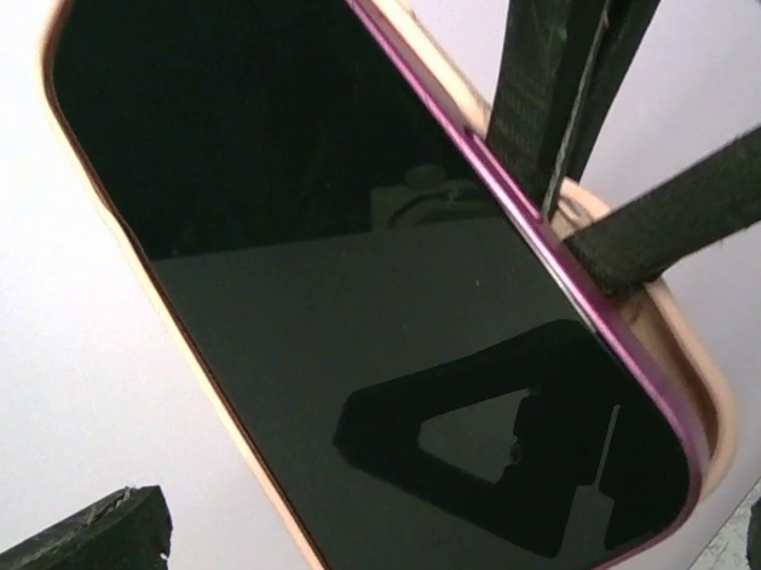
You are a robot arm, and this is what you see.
Prompt: How far left or right of the fingertips is the purple phone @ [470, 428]?
Response: Right by 0.002 m.

Prompt: What is the forward (approach-axis) distance from the jaw tips to the purple phone?
Response: Approx. 0.008 m.

